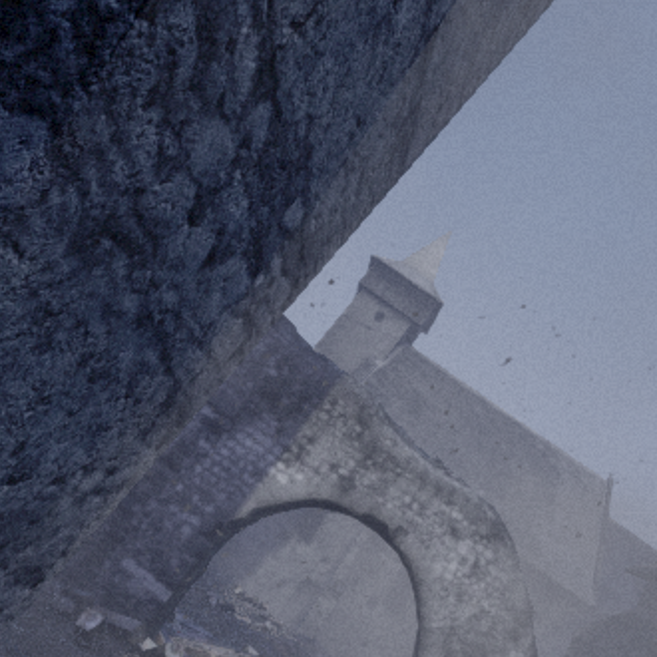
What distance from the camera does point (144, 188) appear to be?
1.74 m

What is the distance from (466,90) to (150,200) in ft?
8.98

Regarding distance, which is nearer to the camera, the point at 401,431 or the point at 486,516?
the point at 486,516

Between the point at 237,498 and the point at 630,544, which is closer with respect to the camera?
the point at 237,498

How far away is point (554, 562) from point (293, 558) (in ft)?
34.3

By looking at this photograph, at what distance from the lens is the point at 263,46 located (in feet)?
5.72

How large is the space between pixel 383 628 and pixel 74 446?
82.0ft

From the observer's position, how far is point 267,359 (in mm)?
9179

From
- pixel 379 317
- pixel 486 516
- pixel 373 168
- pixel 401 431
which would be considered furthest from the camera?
pixel 379 317

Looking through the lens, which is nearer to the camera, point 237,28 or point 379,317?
point 237,28

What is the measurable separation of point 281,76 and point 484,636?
24.5 feet

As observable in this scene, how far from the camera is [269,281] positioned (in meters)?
3.05

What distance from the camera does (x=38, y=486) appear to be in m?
2.41

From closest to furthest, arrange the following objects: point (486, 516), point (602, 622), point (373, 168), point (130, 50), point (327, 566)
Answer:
point (130, 50)
point (373, 168)
point (486, 516)
point (602, 622)
point (327, 566)

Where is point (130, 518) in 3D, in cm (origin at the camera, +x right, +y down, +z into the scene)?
(-229, 225, 850)

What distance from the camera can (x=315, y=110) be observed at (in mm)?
2264

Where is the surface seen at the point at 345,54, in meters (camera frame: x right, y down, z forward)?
(0.07, -0.96, 2.17)

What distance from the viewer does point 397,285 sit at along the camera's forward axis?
32.2 meters

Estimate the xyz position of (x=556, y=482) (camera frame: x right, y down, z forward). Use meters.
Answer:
(10.86, 7.24, 29.33)

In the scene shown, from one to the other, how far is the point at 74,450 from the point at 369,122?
5.67ft

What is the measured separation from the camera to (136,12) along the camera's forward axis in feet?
4.31

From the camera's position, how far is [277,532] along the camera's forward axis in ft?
85.1

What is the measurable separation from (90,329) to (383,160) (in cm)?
187
